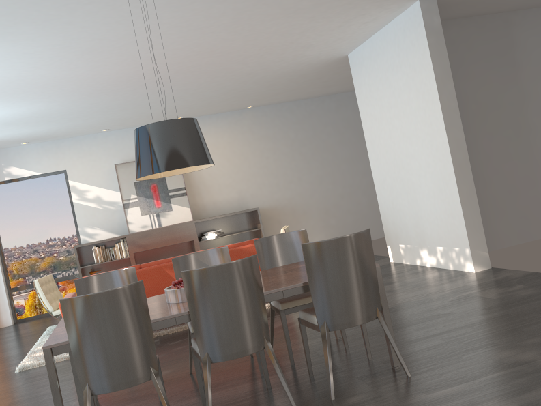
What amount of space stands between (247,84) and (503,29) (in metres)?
3.89

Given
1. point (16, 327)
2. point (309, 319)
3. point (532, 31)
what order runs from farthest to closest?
point (16, 327)
point (532, 31)
point (309, 319)

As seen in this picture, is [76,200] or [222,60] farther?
[76,200]

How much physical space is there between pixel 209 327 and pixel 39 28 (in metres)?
3.28

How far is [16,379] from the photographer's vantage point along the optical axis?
6.21 meters

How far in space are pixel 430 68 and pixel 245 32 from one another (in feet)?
7.02

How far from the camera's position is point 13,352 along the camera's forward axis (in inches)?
312

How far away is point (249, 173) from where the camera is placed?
477 inches

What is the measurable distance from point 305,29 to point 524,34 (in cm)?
335

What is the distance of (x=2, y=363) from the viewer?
23.9 ft

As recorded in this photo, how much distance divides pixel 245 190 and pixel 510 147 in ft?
17.9

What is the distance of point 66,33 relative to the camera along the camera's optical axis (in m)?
5.56

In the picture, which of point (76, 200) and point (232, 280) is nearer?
point (232, 280)

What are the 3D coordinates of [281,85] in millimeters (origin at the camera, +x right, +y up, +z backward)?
(188, 2015, -10366)

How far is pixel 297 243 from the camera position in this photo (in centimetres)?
525

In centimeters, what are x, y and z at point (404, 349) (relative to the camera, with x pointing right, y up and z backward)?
(99, -107, -445)

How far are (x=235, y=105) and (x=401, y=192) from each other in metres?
4.43

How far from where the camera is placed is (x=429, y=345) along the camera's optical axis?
4.40m

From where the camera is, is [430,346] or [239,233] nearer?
[430,346]

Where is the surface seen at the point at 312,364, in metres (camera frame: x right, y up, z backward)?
(0.32, -1.21, -4.56)

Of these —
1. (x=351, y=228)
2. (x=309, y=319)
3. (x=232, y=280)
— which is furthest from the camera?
(x=351, y=228)

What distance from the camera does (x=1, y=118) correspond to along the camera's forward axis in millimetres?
8550

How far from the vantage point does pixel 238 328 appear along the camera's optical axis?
11.9 feet
